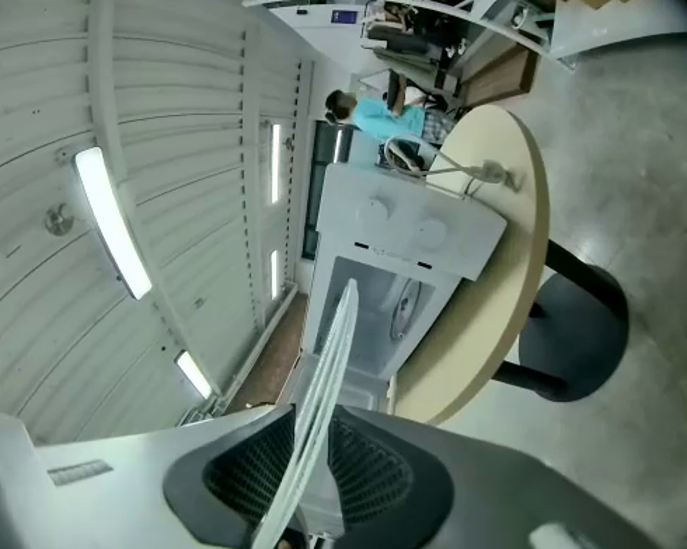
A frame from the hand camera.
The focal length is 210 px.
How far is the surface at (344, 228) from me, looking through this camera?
Around 0.3 meters.
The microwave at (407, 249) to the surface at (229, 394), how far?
Around 4.9 meters, point to point.
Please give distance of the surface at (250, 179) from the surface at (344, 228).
Looks like 3.5 meters.
